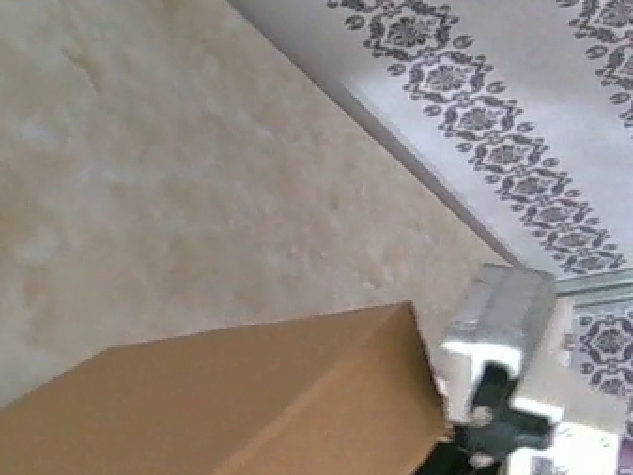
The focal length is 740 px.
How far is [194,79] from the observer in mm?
466

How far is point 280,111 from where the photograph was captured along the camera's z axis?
0.53 metres

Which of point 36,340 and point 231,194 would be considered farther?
point 231,194

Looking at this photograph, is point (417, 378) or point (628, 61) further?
point (628, 61)

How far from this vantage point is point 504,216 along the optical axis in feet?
2.56

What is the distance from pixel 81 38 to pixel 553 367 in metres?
0.30

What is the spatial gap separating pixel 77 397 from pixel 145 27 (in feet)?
0.81

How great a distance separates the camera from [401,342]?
0.739 ft

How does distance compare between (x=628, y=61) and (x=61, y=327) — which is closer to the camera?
(x=61, y=327)

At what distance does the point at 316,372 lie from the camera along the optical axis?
199 mm

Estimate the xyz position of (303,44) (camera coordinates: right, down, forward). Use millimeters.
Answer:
(-11, -143, 573)

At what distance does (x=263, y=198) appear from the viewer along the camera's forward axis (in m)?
0.50

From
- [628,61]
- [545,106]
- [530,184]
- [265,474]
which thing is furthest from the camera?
[530,184]

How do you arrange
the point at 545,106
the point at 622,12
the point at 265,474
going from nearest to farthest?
1. the point at 265,474
2. the point at 622,12
3. the point at 545,106

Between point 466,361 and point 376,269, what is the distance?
391 mm

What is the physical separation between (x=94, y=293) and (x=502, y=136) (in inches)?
16.42

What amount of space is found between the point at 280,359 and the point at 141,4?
29.2 cm

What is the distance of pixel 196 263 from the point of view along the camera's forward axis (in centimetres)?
43.3

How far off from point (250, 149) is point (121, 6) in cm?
12.1

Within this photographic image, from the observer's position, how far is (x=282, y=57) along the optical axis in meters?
0.55

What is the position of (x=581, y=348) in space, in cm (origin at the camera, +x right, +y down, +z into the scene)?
(31.0, 13.1, 87.4)

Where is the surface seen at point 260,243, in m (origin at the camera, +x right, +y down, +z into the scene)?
(-0.037, 0.005, 0.486)

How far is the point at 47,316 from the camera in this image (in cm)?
34.4
